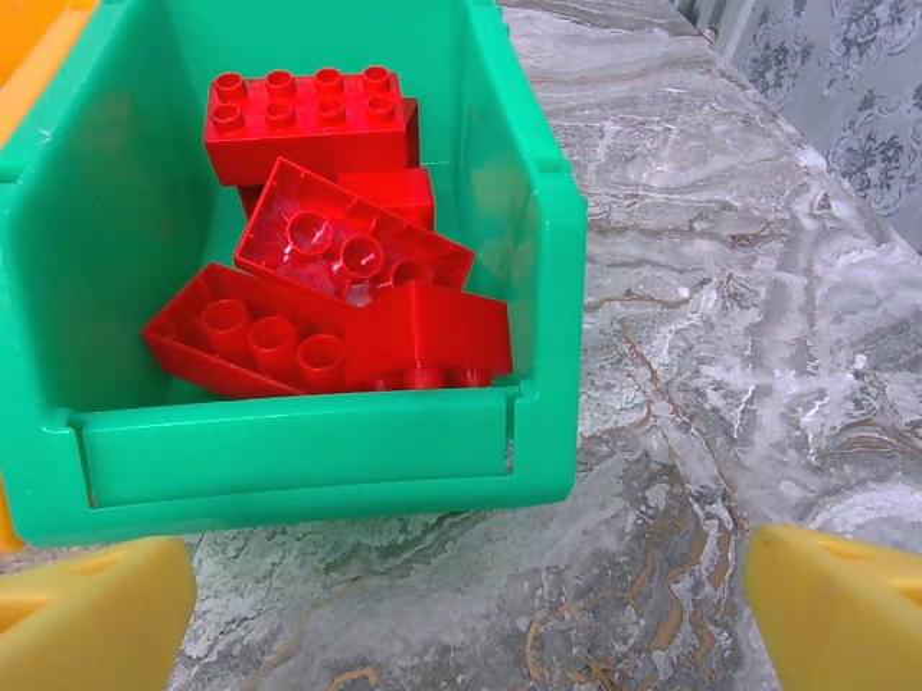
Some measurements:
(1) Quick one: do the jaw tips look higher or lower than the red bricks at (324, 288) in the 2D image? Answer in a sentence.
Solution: The jaw tips are lower in the 2D image.
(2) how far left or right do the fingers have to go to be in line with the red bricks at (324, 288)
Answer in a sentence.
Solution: I'd say 4.0 cm left.
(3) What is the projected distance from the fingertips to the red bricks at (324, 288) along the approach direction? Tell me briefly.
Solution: Approximately 8.3 cm.
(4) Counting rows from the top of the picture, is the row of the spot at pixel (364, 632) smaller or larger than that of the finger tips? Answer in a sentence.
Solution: The row number is larger for the spot at pixel (364, 632).
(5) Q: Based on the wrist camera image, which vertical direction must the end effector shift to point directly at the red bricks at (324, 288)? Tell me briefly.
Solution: Looks like up.
